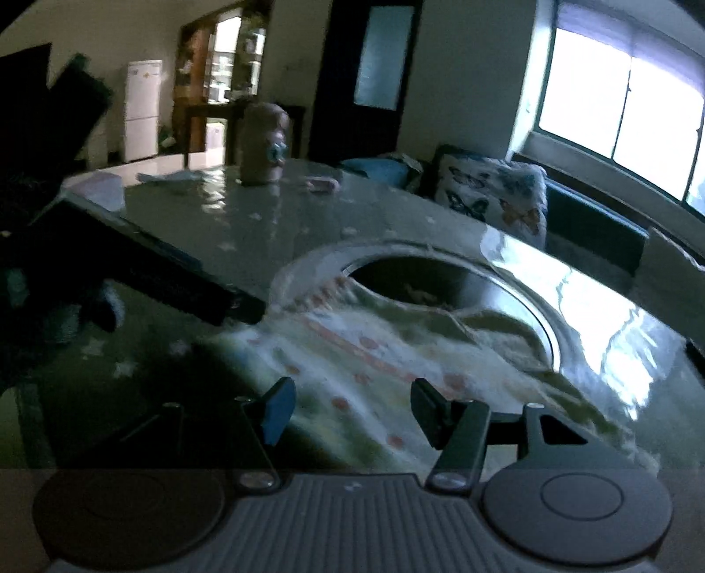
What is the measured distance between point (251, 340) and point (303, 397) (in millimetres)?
57

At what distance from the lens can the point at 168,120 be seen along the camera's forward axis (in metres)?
3.81

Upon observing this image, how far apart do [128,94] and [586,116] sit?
496.5 cm

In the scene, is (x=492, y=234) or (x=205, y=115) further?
(x=205, y=115)

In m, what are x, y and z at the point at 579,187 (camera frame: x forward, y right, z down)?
(1.706, 1.519, -0.794)

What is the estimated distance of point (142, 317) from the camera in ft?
0.75

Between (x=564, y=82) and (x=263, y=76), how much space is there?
2.77 meters

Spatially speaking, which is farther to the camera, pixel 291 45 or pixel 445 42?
pixel 291 45

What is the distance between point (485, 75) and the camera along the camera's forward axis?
1.55 m

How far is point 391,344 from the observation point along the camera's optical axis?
23.5 centimetres

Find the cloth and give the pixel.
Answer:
(397, 353)

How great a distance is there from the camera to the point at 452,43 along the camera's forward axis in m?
1.55

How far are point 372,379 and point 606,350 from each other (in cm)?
30.0

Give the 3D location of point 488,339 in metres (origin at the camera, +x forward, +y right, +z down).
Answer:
(0.263, 0.116, 0.029)

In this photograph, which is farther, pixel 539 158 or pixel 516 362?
pixel 539 158

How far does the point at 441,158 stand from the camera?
5.881 feet

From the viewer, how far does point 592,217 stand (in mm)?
1384

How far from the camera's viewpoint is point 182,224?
0.38 meters
